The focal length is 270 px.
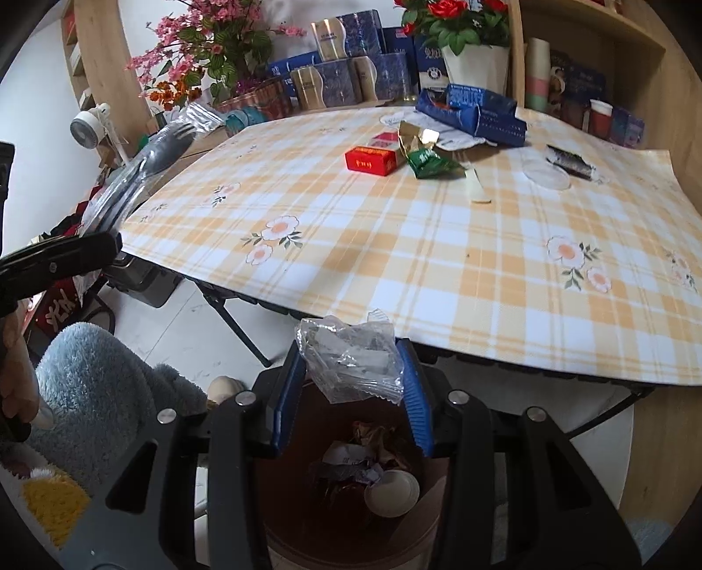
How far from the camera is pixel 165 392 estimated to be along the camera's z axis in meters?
0.313

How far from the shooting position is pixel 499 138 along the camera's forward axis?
292 mm

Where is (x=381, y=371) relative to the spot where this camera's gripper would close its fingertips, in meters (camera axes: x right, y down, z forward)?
(0.011, 0.001, -0.021)

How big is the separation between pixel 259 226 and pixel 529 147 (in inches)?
15.84

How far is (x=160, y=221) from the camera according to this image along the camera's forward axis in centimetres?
36.0

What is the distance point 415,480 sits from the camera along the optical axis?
0.344 m

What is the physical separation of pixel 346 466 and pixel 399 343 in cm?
35.4

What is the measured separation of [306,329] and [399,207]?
163 millimetres

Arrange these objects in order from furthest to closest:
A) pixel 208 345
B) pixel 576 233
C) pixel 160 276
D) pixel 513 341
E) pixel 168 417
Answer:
pixel 160 276
pixel 208 345
pixel 576 233
pixel 513 341
pixel 168 417

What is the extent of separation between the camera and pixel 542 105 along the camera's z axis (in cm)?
41.0

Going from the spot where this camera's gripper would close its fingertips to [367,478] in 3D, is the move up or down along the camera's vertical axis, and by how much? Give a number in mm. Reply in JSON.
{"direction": "down", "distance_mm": 269}

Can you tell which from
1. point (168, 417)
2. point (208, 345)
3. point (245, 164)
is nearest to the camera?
point (168, 417)

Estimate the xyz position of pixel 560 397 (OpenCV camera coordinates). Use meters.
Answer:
(0.523, 0.291, 0.480)

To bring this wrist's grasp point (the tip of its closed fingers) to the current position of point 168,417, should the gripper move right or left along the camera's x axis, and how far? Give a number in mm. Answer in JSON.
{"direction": "left", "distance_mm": 57}

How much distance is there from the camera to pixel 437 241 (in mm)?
207

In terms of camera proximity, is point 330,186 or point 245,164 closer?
point 330,186

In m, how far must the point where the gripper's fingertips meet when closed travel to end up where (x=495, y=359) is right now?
0.083

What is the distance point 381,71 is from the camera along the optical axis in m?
0.650

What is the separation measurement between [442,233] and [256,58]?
1.221 m

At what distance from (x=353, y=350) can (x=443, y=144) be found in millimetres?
277

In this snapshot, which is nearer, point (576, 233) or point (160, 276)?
point (576, 233)

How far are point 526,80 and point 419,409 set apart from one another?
693mm

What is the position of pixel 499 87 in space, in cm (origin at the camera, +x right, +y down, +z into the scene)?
(34.3, -45.1, 43.5)

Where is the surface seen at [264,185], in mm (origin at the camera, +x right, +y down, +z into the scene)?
(-118, -130, 340)

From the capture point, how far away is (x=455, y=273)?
0.182m

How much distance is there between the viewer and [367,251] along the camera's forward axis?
0.700ft

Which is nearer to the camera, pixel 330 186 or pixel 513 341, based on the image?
pixel 513 341
